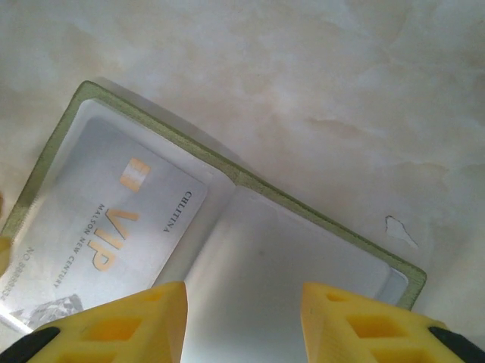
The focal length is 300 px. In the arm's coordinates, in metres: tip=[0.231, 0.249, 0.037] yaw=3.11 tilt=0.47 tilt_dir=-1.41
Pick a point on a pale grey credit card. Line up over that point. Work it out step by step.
Pale grey credit card: pixel (118, 208)
Where the gripper would land: (248, 280)
Gap right in the picture ≈ -0.050 m
Gap up in the picture ≈ 0.026 m
Picture right, in the arm's axes = (cos(yaw), sin(yaw)) = (cos(3.11), sin(3.11)) = (-1.000, 0.032)
Picture up, in the arm's axes = (-sin(yaw), cos(yaw)) = (-0.032, -1.000)
Move = gap right · picture right + gap up · picture up = -0.050 · (-1.000, 0.032) + 0.026 · (-0.032, -1.000) = (0.049, -0.028) m
New position = tip + move = (0.231, 0.249) + (0.049, -0.028) = (0.280, 0.221) m
Distance to move = √(0.049² + (-0.028)²) = 0.056 m
Lined up before moving (within 0.02 m)? 0.056 ≥ 0.02, so no
